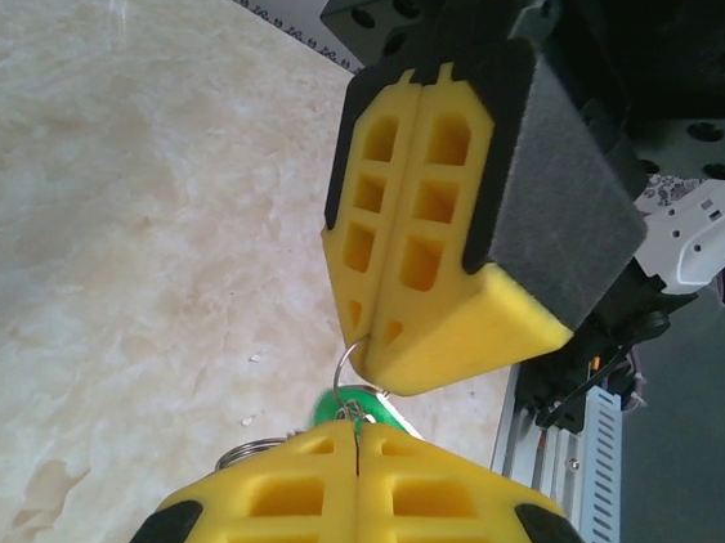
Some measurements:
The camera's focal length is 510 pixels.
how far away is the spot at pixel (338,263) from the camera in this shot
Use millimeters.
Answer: 116 mm.
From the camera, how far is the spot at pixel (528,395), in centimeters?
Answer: 47.9 cm.
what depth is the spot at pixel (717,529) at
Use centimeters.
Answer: 48.2 cm.
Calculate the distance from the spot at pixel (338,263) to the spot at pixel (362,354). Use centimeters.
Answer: 2.2 cm.
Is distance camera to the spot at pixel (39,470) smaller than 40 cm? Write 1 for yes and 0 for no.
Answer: 1
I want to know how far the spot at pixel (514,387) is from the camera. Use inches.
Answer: 19.2 in.
